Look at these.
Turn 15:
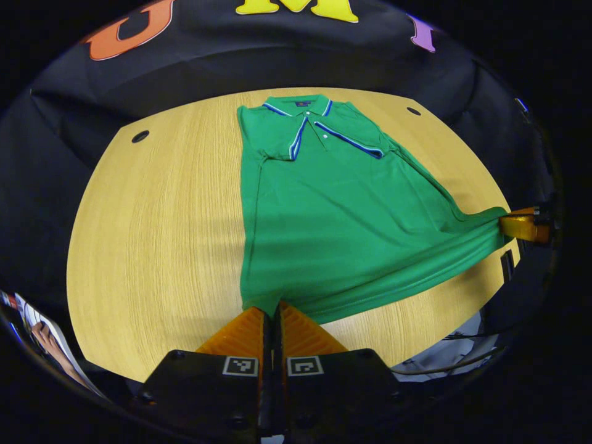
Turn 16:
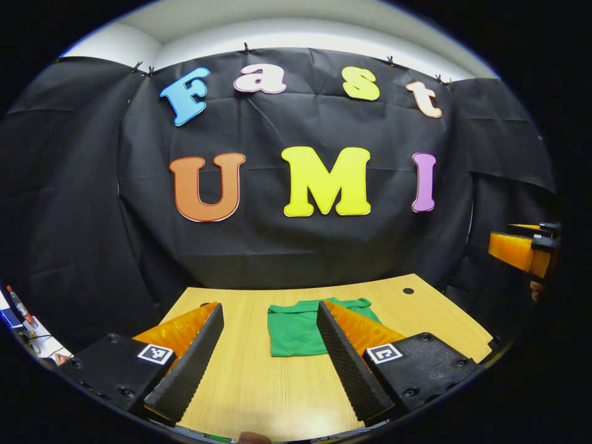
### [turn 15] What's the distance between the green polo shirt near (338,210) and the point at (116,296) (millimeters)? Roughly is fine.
364 millimeters.

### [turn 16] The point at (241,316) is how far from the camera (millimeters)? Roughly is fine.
632 millimeters.

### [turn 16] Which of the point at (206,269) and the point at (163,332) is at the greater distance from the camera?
The point at (206,269).

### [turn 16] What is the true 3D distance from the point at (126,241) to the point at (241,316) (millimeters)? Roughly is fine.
608 millimeters.

